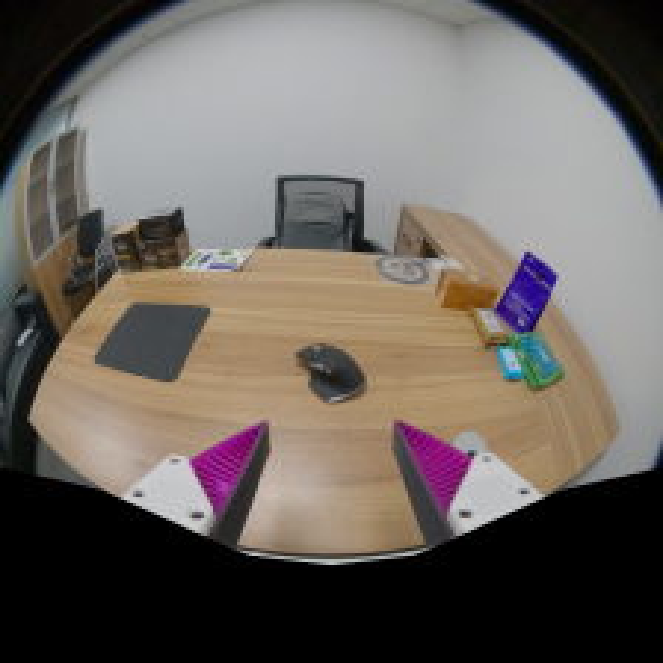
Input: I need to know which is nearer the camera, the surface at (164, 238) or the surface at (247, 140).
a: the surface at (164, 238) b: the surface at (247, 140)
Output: a: the surface at (164, 238)
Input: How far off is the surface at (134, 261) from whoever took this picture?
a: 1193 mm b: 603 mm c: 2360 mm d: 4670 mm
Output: b: 603 mm
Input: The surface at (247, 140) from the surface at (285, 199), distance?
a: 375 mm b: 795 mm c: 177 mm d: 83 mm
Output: b: 795 mm
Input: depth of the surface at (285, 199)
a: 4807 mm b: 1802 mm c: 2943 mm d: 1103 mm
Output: d: 1103 mm
